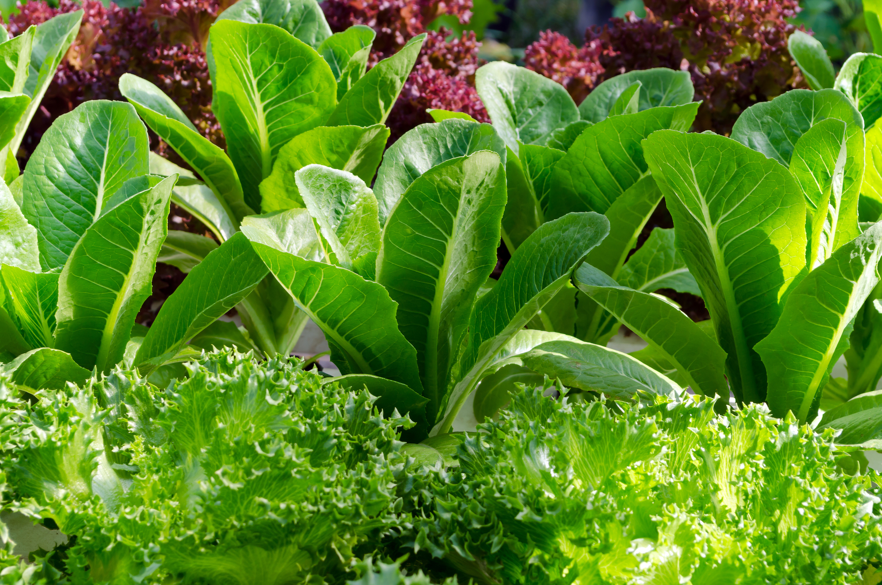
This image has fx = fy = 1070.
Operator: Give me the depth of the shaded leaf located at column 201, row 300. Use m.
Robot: 0.778 metres
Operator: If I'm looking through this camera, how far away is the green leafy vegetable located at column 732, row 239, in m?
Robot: 0.780 metres
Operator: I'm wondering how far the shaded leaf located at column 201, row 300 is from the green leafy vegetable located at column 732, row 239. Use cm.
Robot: 38.8 centimetres
